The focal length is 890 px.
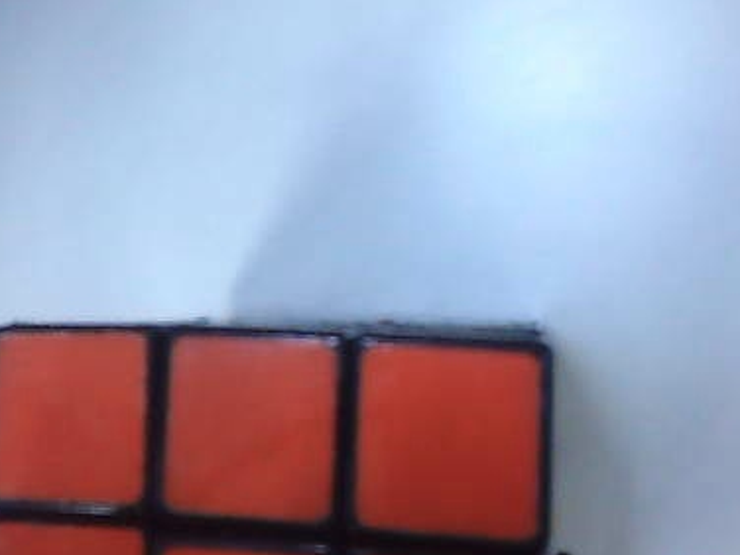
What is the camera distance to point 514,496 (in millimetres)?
82

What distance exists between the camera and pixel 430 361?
0.083 m

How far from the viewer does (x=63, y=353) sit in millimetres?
89

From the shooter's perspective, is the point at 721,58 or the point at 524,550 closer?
the point at 524,550

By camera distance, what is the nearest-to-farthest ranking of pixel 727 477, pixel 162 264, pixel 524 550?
pixel 524 550 → pixel 727 477 → pixel 162 264

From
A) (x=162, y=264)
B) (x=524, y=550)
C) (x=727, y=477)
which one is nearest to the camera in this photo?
(x=524, y=550)

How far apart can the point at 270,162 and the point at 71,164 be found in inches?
1.60

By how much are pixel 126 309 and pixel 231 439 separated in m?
0.085

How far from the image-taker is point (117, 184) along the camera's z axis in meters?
0.164

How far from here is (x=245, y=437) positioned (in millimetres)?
85

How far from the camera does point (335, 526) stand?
0.084 meters

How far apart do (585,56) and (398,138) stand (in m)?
0.033

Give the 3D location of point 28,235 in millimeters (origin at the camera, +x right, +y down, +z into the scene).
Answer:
(-65, -8, 170)

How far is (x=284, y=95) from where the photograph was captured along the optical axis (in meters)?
0.155

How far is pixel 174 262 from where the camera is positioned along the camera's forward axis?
161 mm

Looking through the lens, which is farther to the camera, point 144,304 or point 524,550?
point 144,304

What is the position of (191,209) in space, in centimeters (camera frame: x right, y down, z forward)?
(-3.2, -1.2, 16.0)

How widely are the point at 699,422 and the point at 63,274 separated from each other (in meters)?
0.113

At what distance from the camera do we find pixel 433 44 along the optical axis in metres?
0.147

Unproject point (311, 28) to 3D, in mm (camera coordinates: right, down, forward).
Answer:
(-10, -43, 153)

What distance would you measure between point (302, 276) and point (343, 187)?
17 millimetres

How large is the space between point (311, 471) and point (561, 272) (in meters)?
0.069
